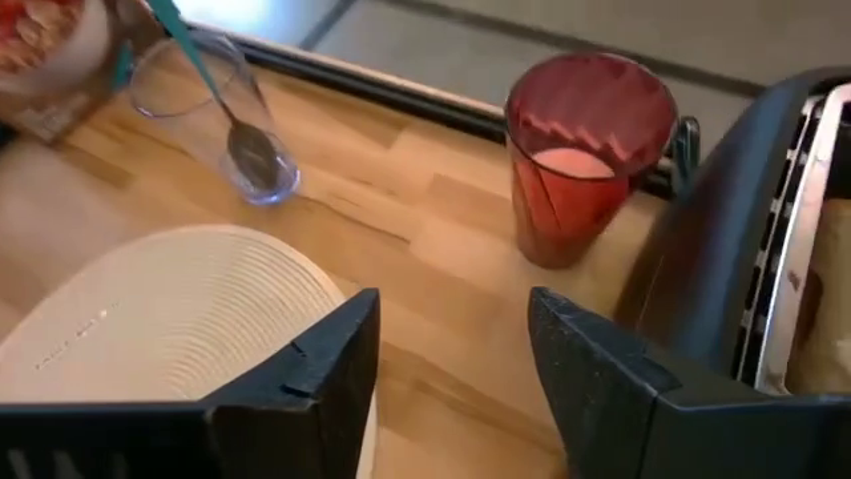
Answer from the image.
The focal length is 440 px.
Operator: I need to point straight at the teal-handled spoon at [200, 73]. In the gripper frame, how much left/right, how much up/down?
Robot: 18.8 cm left, 5.9 cm up
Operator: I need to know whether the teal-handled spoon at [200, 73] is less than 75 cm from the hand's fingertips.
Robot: yes
